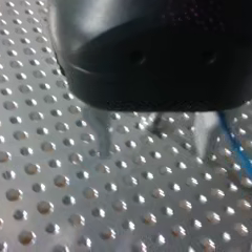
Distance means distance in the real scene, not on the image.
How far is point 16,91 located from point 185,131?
13.3cm

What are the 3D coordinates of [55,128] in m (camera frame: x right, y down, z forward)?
(-0.050, 0.002, 0.228)

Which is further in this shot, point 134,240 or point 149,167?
point 149,167

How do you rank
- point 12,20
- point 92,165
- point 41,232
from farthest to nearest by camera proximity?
point 12,20, point 92,165, point 41,232

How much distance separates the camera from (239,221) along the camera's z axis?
0.213 m

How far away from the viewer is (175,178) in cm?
22.4

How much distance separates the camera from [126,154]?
22.7 cm

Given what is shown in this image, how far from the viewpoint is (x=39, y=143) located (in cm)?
21.7

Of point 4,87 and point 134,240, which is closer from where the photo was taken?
point 134,240

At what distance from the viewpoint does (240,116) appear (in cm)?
28.0

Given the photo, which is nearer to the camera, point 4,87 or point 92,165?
point 92,165

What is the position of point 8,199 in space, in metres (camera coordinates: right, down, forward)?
(-0.069, 0.043, 0.188)

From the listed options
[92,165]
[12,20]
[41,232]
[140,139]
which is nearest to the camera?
[41,232]

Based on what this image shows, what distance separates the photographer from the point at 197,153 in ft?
0.791

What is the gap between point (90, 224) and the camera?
0.190 metres

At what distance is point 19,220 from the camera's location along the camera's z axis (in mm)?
182

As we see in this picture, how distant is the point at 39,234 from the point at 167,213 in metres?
0.081

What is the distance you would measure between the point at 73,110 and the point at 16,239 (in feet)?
0.337

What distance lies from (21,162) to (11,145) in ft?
0.049

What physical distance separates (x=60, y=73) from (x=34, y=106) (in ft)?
0.135

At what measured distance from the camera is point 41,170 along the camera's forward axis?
0.670 feet

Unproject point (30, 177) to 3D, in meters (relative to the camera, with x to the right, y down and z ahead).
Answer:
(-0.060, 0.032, 0.200)

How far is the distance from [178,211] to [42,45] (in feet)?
0.591
